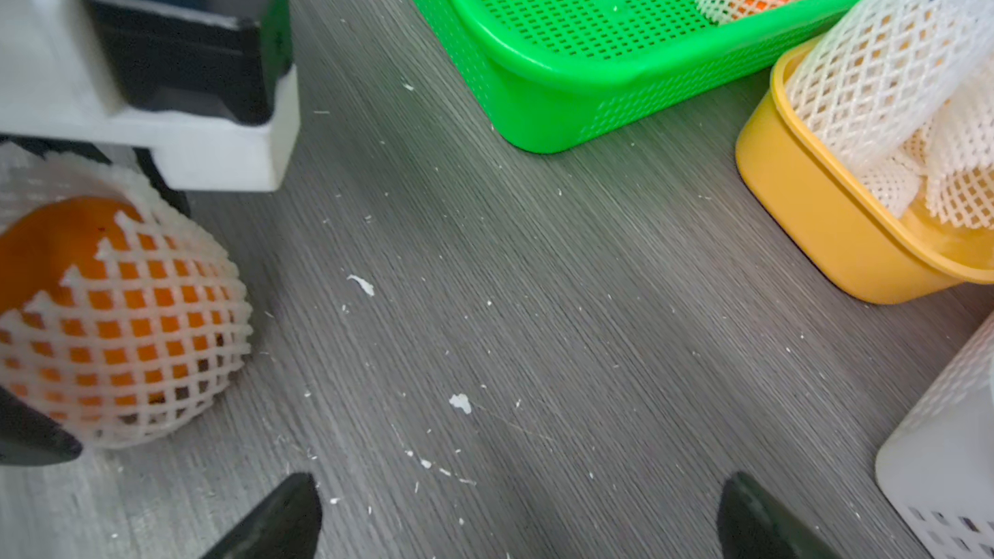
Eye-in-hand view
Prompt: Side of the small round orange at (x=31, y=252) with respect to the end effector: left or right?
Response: left

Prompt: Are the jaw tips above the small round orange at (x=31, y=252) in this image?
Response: no

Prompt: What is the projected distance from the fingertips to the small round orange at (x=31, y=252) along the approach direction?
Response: about 6.2 centimetres

